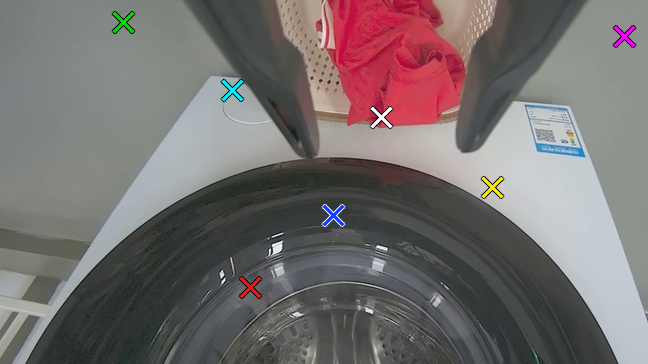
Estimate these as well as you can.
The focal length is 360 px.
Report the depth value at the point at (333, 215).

362mm.

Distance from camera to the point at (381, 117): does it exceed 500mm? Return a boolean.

False

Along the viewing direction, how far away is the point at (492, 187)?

390mm.

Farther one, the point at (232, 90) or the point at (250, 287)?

The point at (232, 90).

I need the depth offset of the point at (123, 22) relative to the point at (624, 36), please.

159mm.

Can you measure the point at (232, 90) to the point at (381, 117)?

281mm.

